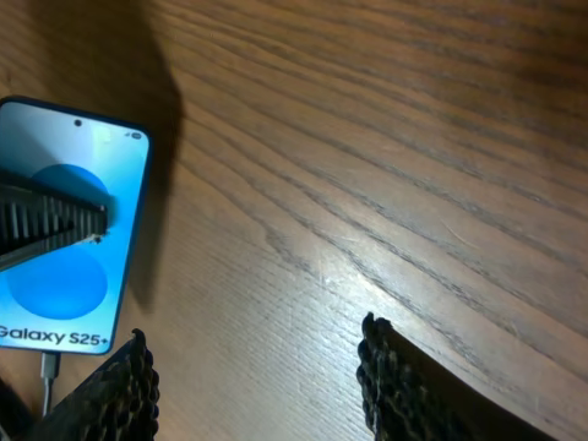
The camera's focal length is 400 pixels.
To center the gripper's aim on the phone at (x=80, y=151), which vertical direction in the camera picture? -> Up
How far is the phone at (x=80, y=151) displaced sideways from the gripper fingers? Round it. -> Left by 8cm
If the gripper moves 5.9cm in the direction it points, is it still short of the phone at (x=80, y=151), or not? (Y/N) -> Y
